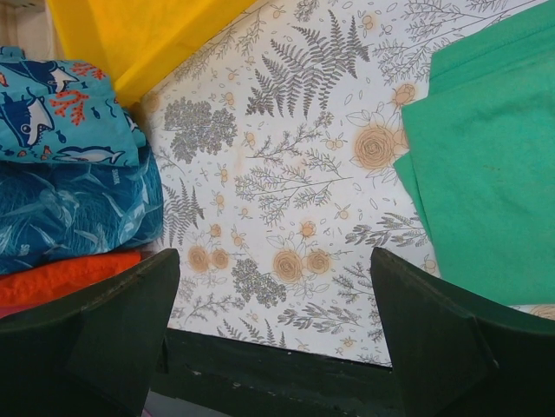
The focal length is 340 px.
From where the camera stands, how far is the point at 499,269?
28.5 cm

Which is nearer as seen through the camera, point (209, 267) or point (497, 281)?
point (497, 281)

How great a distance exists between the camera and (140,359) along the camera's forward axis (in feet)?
0.348

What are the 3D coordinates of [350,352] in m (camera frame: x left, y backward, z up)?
(-0.083, -0.388, -0.160)

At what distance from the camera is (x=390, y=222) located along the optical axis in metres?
0.347

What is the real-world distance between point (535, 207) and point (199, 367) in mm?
478

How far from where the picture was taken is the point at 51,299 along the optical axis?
458 mm

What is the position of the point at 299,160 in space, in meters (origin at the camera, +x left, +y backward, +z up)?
(-0.025, -0.390, 0.059)

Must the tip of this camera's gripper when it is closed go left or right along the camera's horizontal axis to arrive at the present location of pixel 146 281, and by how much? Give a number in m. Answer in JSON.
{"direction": "left", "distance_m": 0.042}

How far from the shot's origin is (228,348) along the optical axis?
486 mm

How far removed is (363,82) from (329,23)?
0.075 m

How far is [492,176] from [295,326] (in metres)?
0.271

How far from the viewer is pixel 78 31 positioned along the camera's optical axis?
1.673 ft

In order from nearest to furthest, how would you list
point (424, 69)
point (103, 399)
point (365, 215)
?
point (103, 399), point (424, 69), point (365, 215)

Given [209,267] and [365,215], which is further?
[209,267]

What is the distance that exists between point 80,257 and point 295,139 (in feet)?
1.100

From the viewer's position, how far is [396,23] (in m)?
0.320

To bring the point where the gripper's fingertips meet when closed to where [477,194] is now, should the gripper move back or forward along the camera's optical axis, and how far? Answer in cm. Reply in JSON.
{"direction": "forward", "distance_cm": 13.7}

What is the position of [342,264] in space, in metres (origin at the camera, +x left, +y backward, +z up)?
(-0.072, -0.379, -0.058)

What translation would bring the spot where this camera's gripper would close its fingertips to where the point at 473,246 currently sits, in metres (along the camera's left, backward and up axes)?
(-0.172, -0.145, -0.010)

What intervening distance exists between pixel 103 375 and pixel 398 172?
1.011 ft

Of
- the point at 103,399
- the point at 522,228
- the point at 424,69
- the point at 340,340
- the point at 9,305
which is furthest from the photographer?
the point at 9,305

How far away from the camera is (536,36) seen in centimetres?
26.6

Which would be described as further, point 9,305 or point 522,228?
point 9,305

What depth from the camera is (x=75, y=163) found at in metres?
0.475

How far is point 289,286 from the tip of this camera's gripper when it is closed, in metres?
0.279

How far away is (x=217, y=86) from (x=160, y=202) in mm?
192
